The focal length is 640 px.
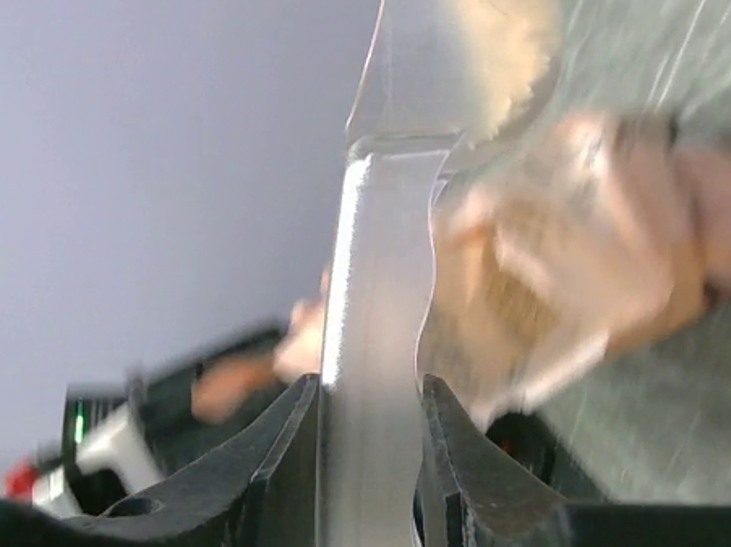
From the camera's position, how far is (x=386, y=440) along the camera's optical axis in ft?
0.41

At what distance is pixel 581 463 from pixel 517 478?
0.44 metres

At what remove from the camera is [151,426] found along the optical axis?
0.34 meters

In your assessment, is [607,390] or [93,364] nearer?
[607,390]

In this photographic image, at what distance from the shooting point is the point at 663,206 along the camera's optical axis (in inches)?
11.84

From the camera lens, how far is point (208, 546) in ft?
0.19

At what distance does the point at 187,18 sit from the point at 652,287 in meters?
0.62

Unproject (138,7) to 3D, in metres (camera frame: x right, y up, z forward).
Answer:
(-0.242, 0.284, 0.704)

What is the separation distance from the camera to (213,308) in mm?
832

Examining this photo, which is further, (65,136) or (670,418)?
(65,136)

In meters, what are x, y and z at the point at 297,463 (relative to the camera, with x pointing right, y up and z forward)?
(-0.011, -0.031, 0.102)

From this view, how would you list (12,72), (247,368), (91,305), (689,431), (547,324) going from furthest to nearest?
(91,305) > (12,72) > (689,431) > (247,368) > (547,324)

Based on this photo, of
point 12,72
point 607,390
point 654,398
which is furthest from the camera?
point 12,72

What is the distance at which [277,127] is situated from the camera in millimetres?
773

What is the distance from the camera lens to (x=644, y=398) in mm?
411

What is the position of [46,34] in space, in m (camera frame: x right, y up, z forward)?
(-0.335, 0.250, 0.695)

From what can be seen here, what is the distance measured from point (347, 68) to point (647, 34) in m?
0.41

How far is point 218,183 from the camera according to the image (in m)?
0.78

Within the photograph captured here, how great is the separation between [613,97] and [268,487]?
44.8 cm

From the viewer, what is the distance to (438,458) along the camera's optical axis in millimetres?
94

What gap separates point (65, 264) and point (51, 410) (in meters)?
0.20

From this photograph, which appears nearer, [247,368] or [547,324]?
[547,324]

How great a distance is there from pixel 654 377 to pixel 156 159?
1.945ft
